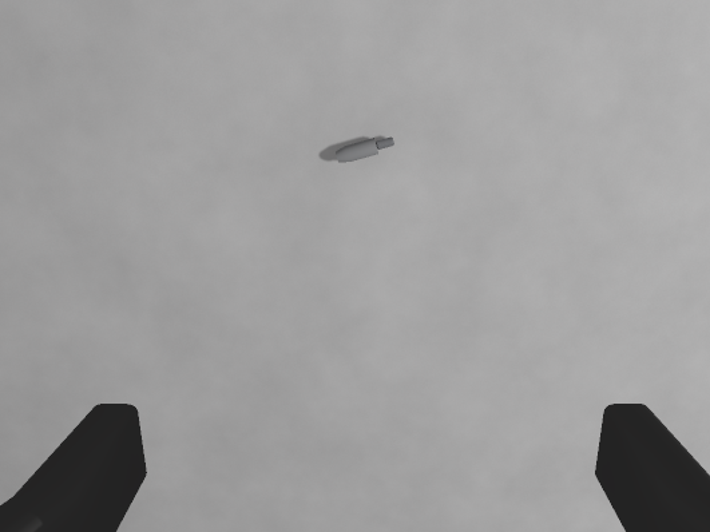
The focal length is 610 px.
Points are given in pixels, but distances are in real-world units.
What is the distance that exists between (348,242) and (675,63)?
0.23m

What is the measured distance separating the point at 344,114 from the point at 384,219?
7.2 cm

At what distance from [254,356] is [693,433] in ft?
1.09

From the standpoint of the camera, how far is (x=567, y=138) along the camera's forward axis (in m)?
0.38

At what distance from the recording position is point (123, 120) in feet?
1.24

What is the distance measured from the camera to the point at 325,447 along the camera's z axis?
461 millimetres

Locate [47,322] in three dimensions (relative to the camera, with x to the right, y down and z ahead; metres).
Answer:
(-0.213, 0.039, 0.427)

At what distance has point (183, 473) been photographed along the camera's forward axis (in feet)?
1.55

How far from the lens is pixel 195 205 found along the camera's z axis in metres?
0.40

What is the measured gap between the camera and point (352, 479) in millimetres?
471

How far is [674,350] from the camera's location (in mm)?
427

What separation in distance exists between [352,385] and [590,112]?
244 mm

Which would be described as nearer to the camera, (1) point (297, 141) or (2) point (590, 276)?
(1) point (297, 141)

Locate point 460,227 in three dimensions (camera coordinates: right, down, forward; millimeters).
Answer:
(70, -25, 397)

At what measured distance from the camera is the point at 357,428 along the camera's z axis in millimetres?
455
